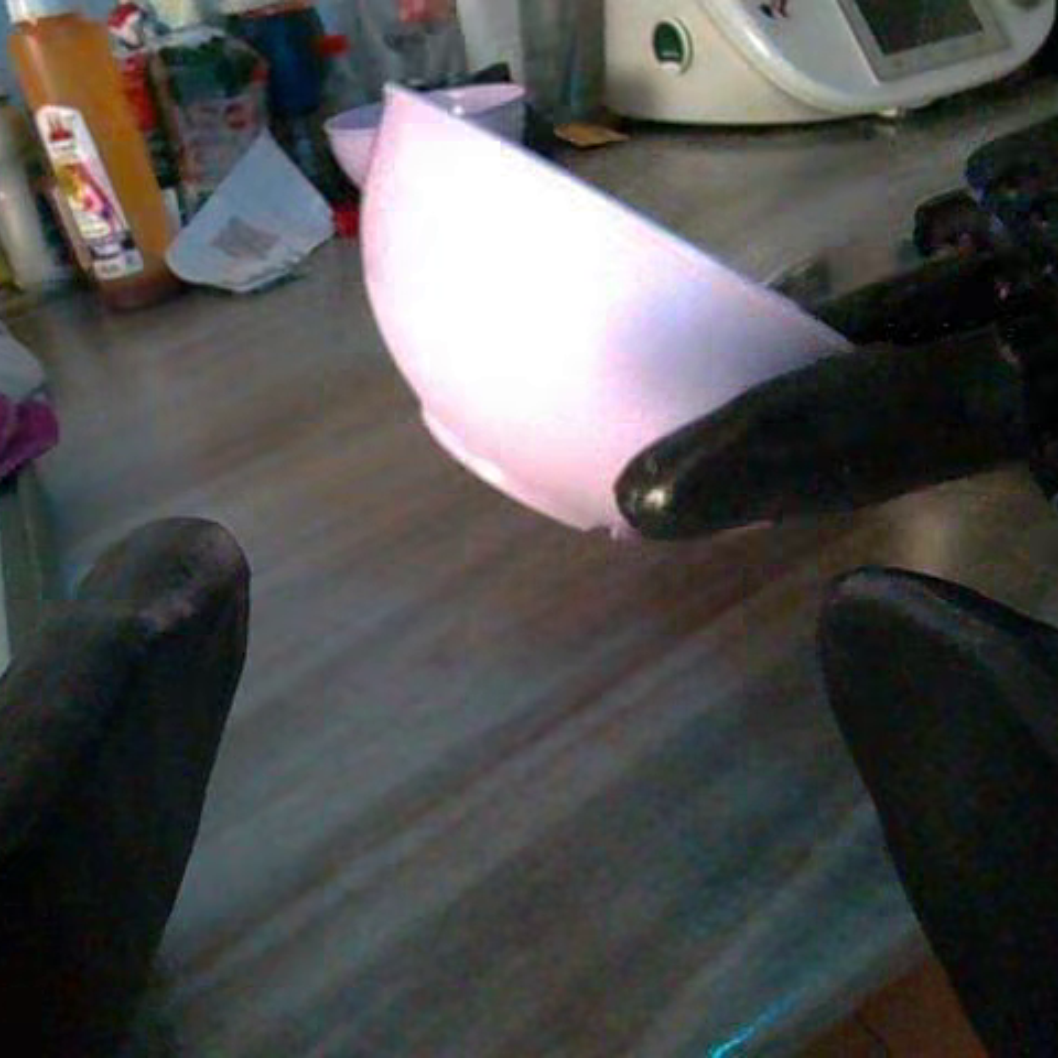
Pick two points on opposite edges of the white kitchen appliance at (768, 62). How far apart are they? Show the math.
Physical size ≈ 29.3 cm
Edge pixels: (607, 62), (1023, 62)
Apparent size = 1023 - 607 = 416 px
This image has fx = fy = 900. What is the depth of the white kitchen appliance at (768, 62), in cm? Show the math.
Distance = focal length × physical size / apparent size = 900 × 29.3 / 416 = 63.4 cm
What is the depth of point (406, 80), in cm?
68.0
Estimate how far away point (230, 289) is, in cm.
50.5
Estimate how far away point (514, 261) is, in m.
0.159
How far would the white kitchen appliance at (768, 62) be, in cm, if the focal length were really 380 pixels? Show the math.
Distance = focal length × physical size / apparent size = 380 × 29.3 / 416 = 26.8 cm
